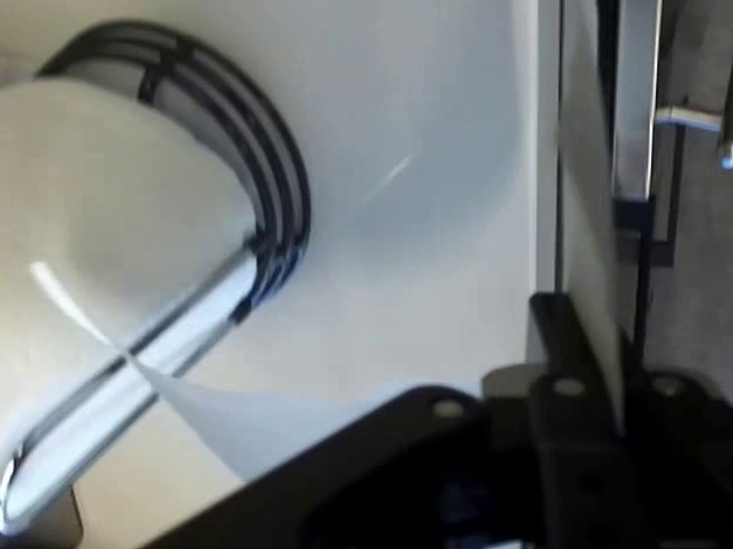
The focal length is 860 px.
1. Which one's nearer, the surface at [157, 252] or the counter at [427, 226]?
the surface at [157, 252]
2. What's the additional depth of the surface at [244, 359] compared with the surface at [119, 304]?
0.177 metres
3. Figure out the depth difference between the surface at [175, 47] and the closer surface at [566, 514]
0.314 metres
4. Depth order question: does the surface at [442, 173] come after the surface at [59, 425] going away from the camera? Answer yes or no.
yes
